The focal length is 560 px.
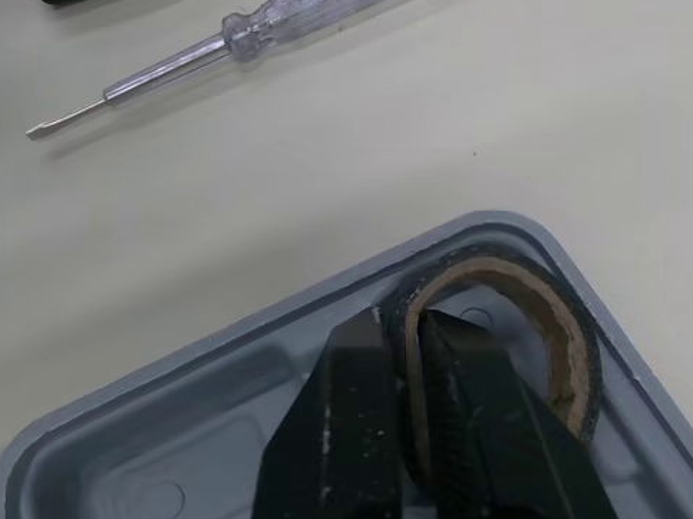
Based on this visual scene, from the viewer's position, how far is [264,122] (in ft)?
0.521

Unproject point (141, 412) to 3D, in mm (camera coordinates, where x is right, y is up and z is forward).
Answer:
(-40, -30, 108)

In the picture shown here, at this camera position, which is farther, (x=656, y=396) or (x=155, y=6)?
(x=155, y=6)

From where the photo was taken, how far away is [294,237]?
0.140m

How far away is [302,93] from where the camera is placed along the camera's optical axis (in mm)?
162

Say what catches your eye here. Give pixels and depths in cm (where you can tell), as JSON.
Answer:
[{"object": "clear-handled screwdriver", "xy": [260, 25]}, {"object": "brown-and-black tape roll", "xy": [548, 324], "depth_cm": 9.8}]

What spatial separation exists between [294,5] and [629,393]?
0.136 m

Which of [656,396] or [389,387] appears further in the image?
[656,396]

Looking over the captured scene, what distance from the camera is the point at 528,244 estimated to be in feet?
0.357

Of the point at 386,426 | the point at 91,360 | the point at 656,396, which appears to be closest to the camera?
the point at 386,426

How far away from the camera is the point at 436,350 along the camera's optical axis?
0.080 meters

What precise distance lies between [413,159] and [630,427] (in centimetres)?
8.3

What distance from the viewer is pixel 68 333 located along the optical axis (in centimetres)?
13.5

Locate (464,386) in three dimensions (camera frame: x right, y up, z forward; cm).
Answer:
(1.5, -1.6, 6.9)

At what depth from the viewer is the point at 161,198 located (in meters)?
0.150

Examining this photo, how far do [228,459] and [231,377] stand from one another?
0.017 metres

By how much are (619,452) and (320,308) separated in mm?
62

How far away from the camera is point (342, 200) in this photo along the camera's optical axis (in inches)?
5.68
